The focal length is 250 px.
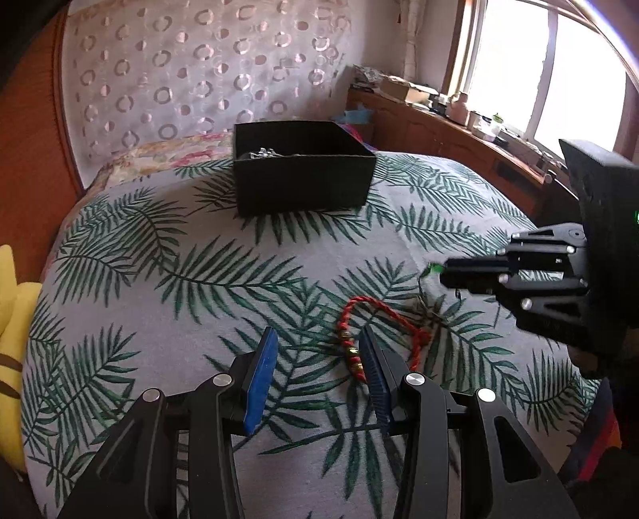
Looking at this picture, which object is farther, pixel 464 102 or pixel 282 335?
pixel 464 102

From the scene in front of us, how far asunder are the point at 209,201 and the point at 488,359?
0.284m

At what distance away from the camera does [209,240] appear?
0.617 feet

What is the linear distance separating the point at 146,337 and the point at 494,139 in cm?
175.3

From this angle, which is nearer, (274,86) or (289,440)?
(289,440)

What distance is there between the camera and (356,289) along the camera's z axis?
6.75 inches

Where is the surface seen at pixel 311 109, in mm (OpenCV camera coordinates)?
(-68, -1423, 1818)

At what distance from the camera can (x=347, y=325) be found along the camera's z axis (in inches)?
5.89

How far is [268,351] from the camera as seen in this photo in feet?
0.334

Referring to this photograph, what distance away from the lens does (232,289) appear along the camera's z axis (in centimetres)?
15.9

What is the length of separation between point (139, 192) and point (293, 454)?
1.027ft

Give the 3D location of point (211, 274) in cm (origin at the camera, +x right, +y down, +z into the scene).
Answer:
(-7.8, 0.2, 16.5)

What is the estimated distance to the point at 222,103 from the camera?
1495 millimetres

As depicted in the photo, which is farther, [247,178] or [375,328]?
[247,178]

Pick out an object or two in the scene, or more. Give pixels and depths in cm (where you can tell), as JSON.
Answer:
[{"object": "patterned curtain", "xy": [199, 71]}, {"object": "black open box", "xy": [304, 171], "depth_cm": 19.2}, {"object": "leaf-print bedspread", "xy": [168, 255], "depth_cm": 17.2}, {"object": "red braided cord bracelet", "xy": [383, 319]}, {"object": "cluttered wooden sill", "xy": [459, 115], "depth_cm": 121.2}]

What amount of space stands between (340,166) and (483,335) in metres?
0.182

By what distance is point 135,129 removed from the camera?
4.164ft

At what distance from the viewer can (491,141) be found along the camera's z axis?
1.073 meters
